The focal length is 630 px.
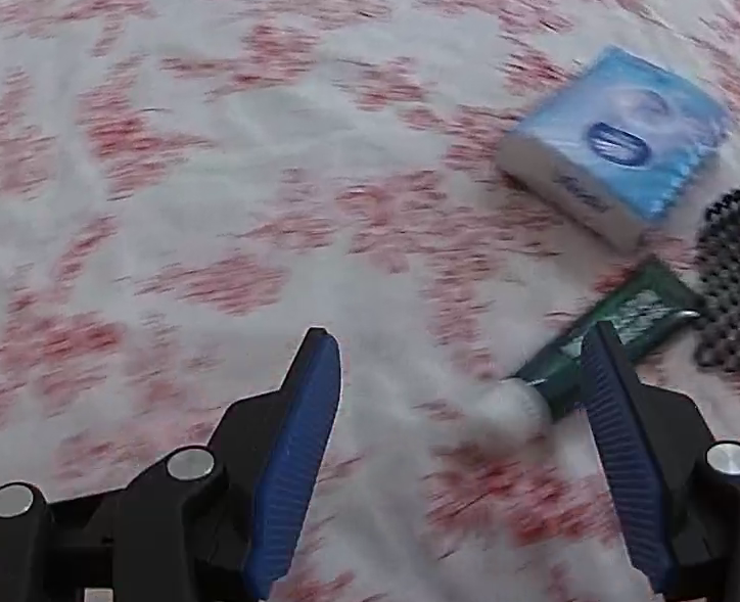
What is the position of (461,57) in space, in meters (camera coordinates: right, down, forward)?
(0.034, -0.093, 0.227)

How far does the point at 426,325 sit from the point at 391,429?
0.031m

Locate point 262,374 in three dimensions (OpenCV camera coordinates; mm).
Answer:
(-27, 19, 157)

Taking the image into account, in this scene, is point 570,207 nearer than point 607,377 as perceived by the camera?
No

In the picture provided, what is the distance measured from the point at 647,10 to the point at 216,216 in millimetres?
220

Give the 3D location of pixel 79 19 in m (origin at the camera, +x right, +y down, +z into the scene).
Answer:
(-0.134, -0.117, 0.240)

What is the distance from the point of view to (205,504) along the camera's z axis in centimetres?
7.9

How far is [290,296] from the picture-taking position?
0.169 metres

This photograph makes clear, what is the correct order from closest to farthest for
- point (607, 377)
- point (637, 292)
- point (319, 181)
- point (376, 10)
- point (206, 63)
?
point (607, 377) < point (637, 292) < point (319, 181) < point (206, 63) < point (376, 10)

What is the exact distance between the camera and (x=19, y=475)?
0.139 metres

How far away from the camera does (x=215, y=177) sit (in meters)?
0.191

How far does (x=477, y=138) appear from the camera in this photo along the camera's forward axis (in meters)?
0.203

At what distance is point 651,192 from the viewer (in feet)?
0.542

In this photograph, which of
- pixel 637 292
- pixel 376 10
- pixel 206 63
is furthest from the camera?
pixel 376 10

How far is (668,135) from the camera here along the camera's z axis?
17.9cm

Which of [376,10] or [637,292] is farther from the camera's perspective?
[376,10]

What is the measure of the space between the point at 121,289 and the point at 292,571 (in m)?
0.089

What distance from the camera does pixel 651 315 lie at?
16.0cm

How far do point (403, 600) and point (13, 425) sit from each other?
0.105m

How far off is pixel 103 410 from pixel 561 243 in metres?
0.136

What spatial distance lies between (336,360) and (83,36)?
201 mm

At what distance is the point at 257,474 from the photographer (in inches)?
3.28
